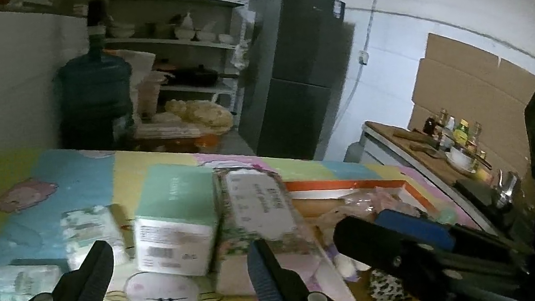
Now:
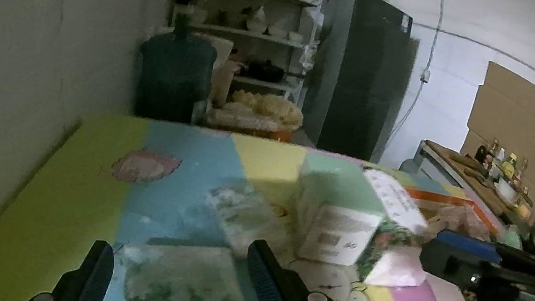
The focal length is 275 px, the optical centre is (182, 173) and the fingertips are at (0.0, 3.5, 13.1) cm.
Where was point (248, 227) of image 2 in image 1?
[84, 244]
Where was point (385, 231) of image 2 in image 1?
[226, 239]
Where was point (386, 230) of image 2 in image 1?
[227, 238]
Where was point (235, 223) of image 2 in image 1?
[73, 242]
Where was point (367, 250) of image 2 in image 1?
[212, 260]
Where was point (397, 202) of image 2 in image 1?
[256, 204]
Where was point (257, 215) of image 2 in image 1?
[97, 232]
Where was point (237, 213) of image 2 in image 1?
[77, 233]
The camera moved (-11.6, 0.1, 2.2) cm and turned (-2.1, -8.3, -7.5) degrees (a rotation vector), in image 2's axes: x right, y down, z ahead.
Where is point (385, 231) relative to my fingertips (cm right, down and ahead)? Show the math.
Match in image 1: (226, 239)
Lens distortion: too large to triangulate
Depth ≈ 18.5 cm
Right of the camera ≈ 17.4 cm
Down from the camera ≈ 5.0 cm
Offset = (right, down, depth) - fingertips = (17.4, 5.0, 18.5) - (0.0, 3.5, 13.1) = (17.4, 1.5, 5.4) cm
Between the fingers? no
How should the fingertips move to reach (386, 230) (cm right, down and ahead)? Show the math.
Match in image 1: (227, 238)
Lens distortion: too large to triangulate
Depth ≈ 18.4 cm
Right of the camera ≈ 17.5 cm
Down from the camera ≈ 4.9 cm
Offset = (right, down, depth) - fingertips = (17.5, 4.9, 18.4) - (0.0, 3.5, 13.1) = (17.5, 1.4, 5.3) cm
Between the fingers? no
